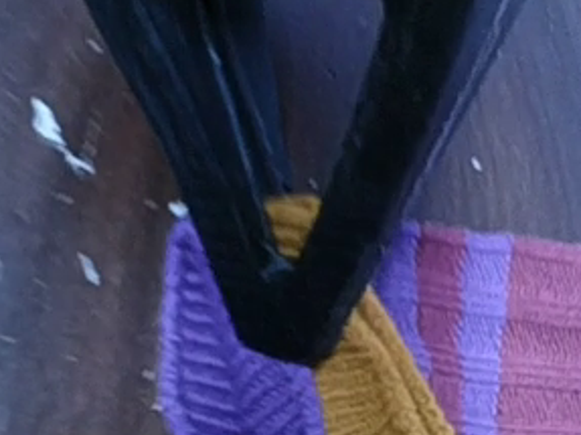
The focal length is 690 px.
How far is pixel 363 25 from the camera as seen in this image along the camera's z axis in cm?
16.5

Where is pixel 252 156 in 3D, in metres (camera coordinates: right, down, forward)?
(-0.006, -0.010, 0.109)

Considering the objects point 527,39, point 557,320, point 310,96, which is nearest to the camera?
point 557,320

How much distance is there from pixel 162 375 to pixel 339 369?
0.03 metres

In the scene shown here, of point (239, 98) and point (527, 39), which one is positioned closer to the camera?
point (239, 98)

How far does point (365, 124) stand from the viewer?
8.9cm

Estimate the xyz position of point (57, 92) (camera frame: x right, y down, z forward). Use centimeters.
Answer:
(-4.5, -2.5, 12.9)

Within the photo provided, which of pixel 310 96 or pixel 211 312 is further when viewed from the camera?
pixel 310 96

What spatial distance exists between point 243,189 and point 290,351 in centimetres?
2.8

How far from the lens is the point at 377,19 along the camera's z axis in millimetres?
168

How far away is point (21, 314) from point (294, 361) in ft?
0.16

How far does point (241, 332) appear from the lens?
11.4cm

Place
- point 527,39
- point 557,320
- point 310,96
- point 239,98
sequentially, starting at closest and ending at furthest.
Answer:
point 239,98, point 557,320, point 310,96, point 527,39

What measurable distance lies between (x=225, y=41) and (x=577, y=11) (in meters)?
0.15

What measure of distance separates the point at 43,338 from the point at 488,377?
3.28 inches

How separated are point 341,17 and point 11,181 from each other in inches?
3.48

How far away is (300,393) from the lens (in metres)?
0.11

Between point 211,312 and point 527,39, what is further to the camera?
point 527,39

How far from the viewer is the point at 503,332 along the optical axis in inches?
5.11

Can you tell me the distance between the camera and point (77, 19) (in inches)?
5.36

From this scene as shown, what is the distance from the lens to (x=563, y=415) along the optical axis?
130 mm

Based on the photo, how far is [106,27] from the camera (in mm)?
96

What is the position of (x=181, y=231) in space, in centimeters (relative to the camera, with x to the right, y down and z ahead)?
(-2.0, 0.3, 12.8)
